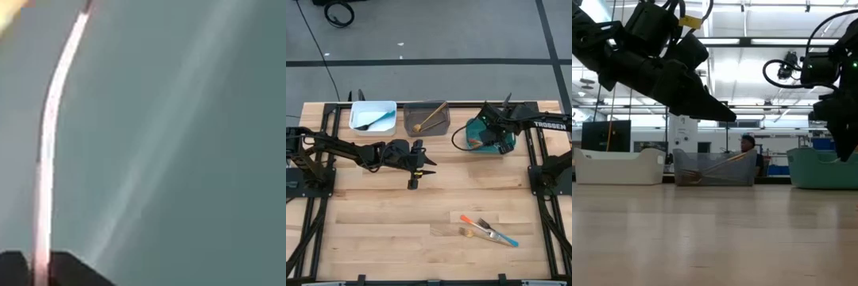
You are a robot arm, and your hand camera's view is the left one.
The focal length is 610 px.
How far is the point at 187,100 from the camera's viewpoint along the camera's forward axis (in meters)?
0.179

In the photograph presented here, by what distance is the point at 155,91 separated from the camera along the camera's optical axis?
17.4 cm

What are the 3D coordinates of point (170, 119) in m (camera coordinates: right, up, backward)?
(0.006, 0.006, -0.179)

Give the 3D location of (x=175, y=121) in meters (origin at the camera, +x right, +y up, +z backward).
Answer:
(0.008, 0.006, -0.180)

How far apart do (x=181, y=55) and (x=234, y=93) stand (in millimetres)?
17

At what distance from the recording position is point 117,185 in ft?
0.586

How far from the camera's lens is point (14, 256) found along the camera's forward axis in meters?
0.101

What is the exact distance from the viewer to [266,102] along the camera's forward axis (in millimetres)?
171

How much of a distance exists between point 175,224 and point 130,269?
1.9cm

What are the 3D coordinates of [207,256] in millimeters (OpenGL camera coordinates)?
(16, -31, -172)

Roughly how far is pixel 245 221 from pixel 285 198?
11 mm

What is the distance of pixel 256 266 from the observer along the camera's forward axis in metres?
0.164

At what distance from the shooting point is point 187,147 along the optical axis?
18.0cm

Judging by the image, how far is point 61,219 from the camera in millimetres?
174

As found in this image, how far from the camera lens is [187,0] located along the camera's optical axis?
17.1cm
